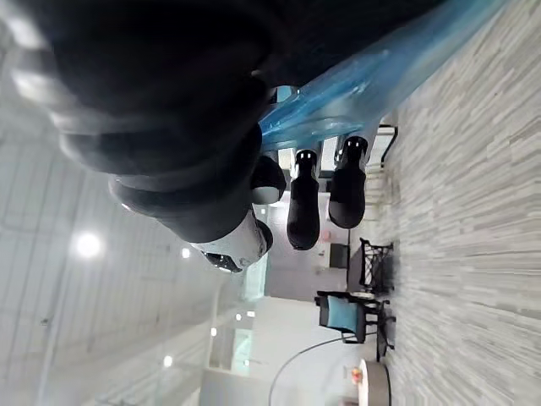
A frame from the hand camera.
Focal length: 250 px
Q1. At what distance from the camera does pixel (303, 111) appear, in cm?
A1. It's roughly 7.9 cm from the lens.

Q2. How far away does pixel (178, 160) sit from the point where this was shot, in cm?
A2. That's 8.2 cm.

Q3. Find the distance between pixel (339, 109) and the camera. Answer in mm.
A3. Estimated at 81 mm.

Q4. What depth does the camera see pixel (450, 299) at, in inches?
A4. 71.4 in.

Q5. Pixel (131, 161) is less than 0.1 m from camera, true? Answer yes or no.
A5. Yes

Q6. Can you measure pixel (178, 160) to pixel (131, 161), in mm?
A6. 15 mm or so.

